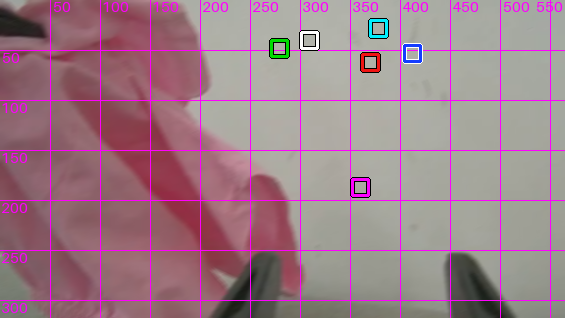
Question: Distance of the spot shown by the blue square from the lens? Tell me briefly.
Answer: Its depth is about 439 millimetres.

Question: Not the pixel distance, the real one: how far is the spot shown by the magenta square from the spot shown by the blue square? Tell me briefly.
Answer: It comes to 159 millimetres.

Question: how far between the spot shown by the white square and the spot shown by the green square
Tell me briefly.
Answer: They're about 36 millimetres apart.

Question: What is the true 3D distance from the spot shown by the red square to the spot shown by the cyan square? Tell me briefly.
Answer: It comes to 34 millimetres.

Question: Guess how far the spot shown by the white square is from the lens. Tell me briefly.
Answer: The depth is 481 millimetres.

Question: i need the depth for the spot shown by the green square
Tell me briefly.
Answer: That's 496 millimetres.

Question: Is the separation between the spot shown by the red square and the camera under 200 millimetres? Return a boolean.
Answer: False

